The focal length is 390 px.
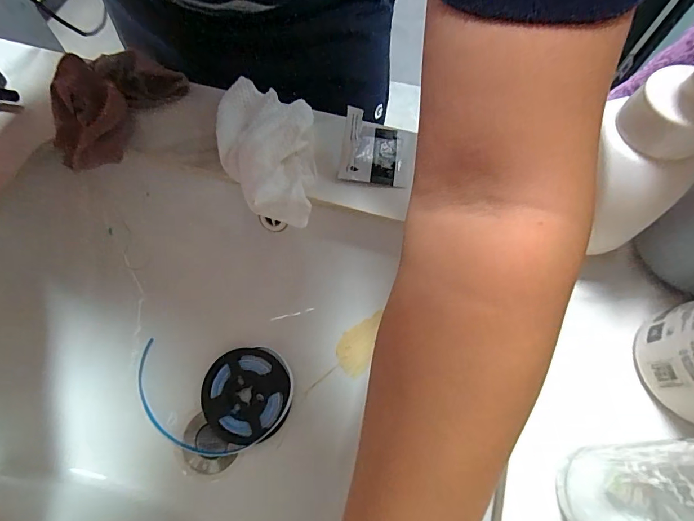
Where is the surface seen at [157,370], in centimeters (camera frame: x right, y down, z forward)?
(-20.6, 11.9, 40.1)

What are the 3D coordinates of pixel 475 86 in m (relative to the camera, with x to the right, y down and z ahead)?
(0.054, -0.075, 0.174)

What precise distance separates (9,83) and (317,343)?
41.9 cm

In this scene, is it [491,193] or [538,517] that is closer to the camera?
[491,193]

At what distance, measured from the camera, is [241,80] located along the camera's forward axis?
358 mm

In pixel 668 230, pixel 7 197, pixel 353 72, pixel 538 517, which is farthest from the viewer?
pixel 353 72

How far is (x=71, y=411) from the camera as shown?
1.132ft

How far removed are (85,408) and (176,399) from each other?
8.5 centimetres

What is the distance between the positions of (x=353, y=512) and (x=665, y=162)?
25.5 cm

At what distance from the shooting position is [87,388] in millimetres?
361

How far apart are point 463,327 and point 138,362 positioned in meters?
0.35

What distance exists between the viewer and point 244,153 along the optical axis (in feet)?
1.00

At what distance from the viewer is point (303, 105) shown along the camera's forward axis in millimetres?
350

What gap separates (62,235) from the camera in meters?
0.37

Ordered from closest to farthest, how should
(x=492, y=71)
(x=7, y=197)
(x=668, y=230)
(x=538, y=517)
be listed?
(x=492, y=71)
(x=538, y=517)
(x=668, y=230)
(x=7, y=197)

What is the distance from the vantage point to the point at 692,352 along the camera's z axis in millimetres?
244

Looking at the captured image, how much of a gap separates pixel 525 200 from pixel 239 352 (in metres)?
0.33

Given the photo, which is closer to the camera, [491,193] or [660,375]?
[491,193]

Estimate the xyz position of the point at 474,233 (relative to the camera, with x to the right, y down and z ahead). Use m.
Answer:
(0.059, -0.012, 0.190)

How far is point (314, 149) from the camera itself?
1.137ft

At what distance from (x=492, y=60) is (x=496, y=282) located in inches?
3.67

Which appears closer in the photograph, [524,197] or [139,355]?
[524,197]

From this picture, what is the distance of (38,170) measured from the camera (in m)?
0.35
